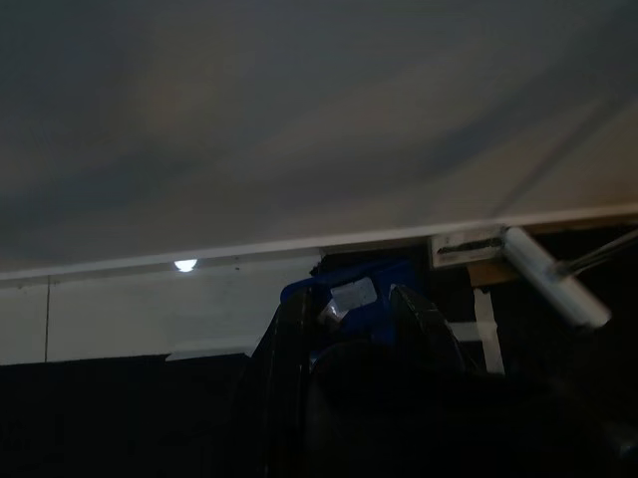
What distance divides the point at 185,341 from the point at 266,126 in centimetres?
44.9

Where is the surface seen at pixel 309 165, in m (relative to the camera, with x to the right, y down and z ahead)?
(-0.012, -0.064, 0.353)

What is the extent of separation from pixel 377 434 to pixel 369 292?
0.539 meters

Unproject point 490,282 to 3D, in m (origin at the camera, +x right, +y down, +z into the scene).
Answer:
(0.255, 0.066, 0.614)

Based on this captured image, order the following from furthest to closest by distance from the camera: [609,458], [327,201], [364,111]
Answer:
[327,201] → [364,111] → [609,458]

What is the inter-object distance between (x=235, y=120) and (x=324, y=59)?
8.2cm

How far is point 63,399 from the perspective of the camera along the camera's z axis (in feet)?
2.056

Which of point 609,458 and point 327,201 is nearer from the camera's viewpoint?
point 609,458

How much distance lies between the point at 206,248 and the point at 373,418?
20.36 inches

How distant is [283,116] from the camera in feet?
0.931

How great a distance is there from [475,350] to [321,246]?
27.9 cm

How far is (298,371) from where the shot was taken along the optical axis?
0.258 ft

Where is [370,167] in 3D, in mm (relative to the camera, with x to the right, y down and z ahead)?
(42, -64, 362)

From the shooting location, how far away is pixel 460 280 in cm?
61.9

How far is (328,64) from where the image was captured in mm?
239

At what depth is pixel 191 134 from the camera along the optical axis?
293mm

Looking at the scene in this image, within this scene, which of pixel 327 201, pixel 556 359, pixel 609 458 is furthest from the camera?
pixel 556 359

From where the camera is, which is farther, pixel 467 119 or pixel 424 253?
pixel 424 253

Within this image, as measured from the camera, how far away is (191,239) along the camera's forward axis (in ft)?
1.694

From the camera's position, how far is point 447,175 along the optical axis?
390 millimetres

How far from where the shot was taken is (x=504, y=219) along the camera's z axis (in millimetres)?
551

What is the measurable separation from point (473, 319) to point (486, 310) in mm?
26

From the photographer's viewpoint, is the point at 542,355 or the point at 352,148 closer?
the point at 352,148
